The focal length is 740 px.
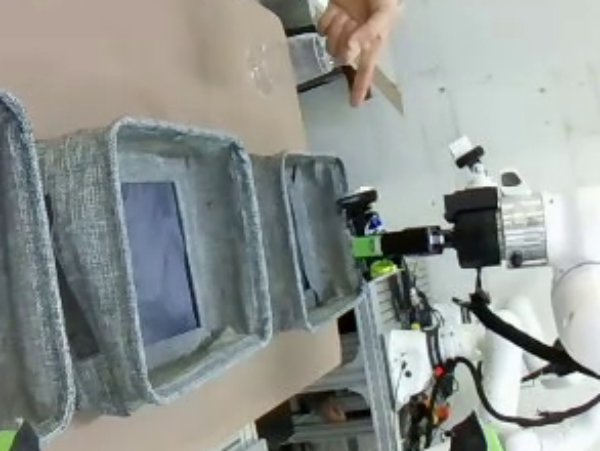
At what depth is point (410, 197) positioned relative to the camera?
3.837 meters

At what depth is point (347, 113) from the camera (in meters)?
3.958

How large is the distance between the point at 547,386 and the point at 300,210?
54.47 inches

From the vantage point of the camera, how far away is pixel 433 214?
3.811m

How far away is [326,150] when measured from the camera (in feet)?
13.175

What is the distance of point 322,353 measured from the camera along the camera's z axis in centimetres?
115.2

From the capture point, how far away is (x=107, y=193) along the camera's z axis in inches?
20.28

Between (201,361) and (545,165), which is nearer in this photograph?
(201,361)

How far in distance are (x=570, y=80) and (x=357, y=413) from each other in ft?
6.576

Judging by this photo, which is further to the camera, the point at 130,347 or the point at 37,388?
the point at 130,347

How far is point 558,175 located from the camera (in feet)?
11.648

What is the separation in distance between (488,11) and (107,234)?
3.457m

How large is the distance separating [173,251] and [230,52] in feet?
1.258

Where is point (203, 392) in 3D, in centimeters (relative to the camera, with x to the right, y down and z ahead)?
(-10.0, 17.7, 76.8)

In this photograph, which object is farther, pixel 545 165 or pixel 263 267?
pixel 545 165

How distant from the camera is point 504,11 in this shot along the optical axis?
3.567 meters

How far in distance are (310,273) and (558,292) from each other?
412 mm

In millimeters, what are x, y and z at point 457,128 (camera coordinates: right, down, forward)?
(809, -493, 3712)

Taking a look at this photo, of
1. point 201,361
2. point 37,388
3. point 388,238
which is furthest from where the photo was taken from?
point 388,238

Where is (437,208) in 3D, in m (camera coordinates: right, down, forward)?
(0.713, -0.091, 3.801)

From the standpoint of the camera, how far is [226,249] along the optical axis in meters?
0.795

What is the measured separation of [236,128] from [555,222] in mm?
434

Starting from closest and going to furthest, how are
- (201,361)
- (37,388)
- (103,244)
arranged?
1. (37,388)
2. (103,244)
3. (201,361)
